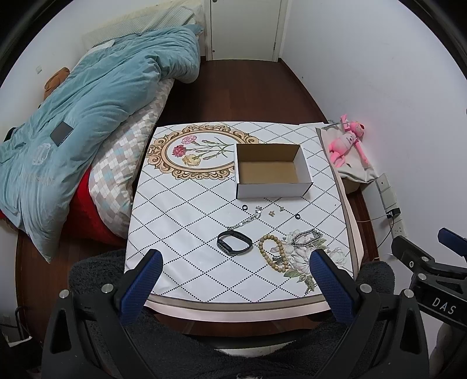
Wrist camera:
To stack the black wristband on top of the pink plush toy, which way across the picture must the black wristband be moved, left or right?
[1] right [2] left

1

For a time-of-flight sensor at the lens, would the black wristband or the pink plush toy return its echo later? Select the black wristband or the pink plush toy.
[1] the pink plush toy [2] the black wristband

1

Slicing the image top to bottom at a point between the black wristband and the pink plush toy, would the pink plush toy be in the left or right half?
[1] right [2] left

1

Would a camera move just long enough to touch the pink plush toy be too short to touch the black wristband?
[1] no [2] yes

1

